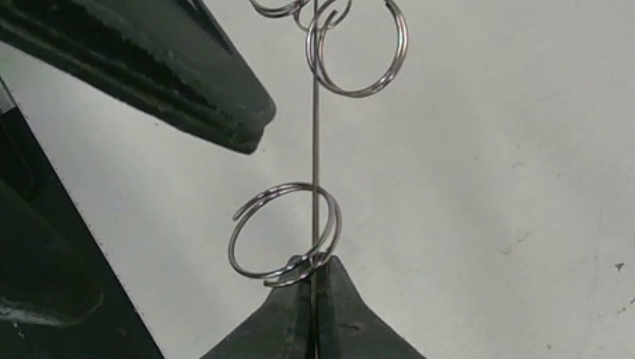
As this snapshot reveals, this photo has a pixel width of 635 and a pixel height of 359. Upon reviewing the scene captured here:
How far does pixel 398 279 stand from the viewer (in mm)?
339

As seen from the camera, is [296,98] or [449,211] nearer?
[449,211]

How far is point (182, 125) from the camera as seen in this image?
92 millimetres

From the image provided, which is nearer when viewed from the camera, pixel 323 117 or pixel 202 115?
pixel 202 115

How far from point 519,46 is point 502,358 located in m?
0.190

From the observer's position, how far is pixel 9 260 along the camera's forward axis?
11.3 cm

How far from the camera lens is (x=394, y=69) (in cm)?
37.8

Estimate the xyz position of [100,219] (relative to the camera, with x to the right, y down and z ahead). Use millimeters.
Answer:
(-132, 24, 368)

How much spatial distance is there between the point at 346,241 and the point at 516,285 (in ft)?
0.319

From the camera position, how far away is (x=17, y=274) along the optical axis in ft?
0.369

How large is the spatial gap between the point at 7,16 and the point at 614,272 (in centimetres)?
33.4

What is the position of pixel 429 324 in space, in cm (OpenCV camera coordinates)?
(6.2, 8.0, 33.0)

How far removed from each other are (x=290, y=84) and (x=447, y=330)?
177mm

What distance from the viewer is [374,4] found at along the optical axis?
40.0 cm

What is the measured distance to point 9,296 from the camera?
4.26 inches

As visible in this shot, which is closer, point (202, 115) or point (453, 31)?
point (202, 115)

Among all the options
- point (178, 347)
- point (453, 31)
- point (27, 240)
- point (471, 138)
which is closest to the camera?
point (27, 240)

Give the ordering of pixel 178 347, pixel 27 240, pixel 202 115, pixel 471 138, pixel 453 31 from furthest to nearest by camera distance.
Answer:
pixel 453 31 > pixel 471 138 > pixel 178 347 > pixel 27 240 > pixel 202 115

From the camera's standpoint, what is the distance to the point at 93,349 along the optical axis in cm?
34.2

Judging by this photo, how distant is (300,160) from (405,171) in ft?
0.208

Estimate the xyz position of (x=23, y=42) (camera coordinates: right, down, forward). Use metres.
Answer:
(-0.037, -0.017, 0.076)

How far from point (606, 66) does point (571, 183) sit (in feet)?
0.264

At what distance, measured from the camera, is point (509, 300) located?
33.0 cm
